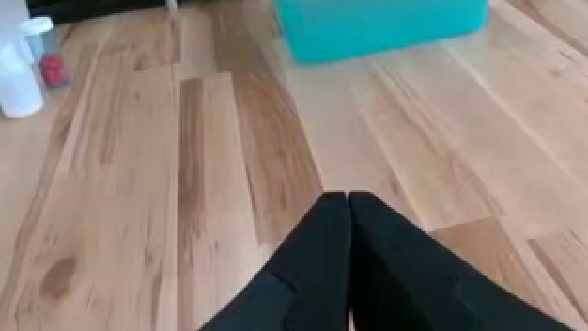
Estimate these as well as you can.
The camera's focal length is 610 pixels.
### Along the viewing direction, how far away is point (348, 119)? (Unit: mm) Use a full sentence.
From the lens, point (348, 119) is about 418 millimeters away.

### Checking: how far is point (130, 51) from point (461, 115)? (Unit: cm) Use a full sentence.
As the crow flies, point (130, 51) to point (461, 115) is 32.8 centimeters.

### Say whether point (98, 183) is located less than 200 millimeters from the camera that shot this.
nope

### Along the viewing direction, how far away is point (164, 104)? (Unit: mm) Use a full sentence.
The depth of point (164, 104) is 477 millimeters.

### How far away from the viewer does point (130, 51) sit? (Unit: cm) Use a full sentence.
Looking through the camera, point (130, 51) is about 57.4 centimeters away.

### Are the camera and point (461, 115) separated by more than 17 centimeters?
yep

